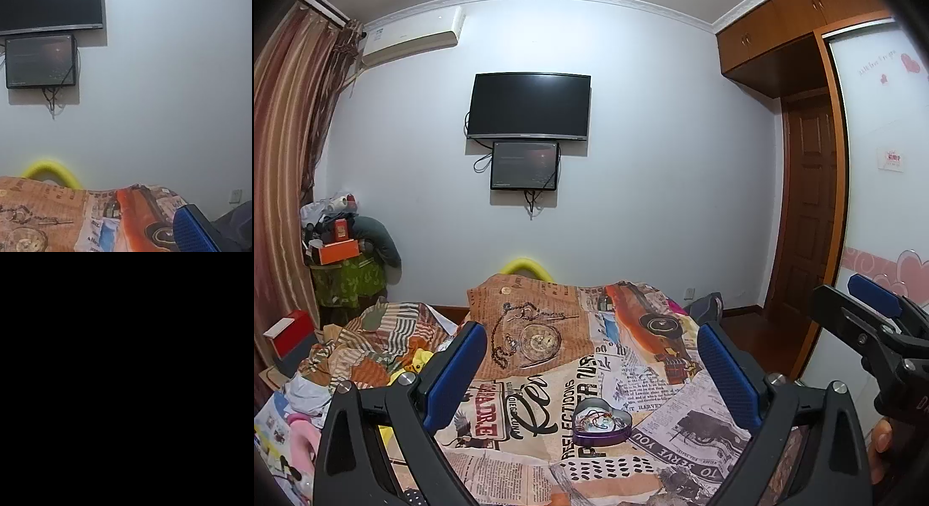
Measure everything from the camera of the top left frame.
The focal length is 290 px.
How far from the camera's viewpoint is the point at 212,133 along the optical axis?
66.89 inches

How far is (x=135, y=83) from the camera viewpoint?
5.297ft

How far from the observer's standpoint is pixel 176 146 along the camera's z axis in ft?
5.55

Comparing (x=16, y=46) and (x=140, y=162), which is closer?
(x=16, y=46)

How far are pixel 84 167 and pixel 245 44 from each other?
4.097ft

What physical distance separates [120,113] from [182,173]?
1.750 ft

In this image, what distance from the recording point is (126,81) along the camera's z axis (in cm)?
160.9

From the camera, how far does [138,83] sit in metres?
1.62

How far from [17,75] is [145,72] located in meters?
0.71

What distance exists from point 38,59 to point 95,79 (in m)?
0.34

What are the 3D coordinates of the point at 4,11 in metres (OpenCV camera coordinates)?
(-0.649, -0.651, 1.414)

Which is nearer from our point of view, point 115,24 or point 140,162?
point 115,24

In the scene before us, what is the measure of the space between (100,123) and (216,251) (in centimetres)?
154.9

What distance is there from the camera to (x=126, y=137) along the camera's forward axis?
1655 millimetres

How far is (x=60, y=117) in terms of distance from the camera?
5.259 ft

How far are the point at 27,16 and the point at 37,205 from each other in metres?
1.08

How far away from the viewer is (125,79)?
160.6cm

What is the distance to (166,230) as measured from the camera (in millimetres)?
846

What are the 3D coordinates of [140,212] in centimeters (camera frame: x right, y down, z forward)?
(5.8, 28.4, 93.1)

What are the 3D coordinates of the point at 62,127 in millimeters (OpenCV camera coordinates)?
(-363, 8, 1613)
